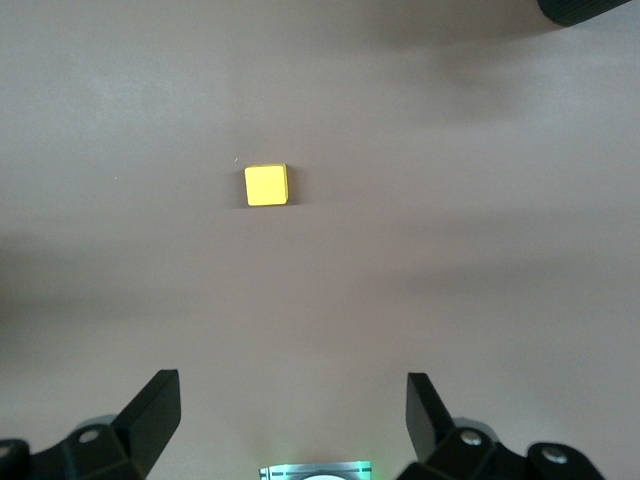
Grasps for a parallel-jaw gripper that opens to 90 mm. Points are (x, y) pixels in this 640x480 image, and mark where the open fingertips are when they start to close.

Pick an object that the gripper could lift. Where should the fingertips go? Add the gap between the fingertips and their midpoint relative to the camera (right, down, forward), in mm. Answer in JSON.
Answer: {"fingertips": [[243, 185], [294, 181]], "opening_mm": 70, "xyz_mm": [-73, -79, 528]}

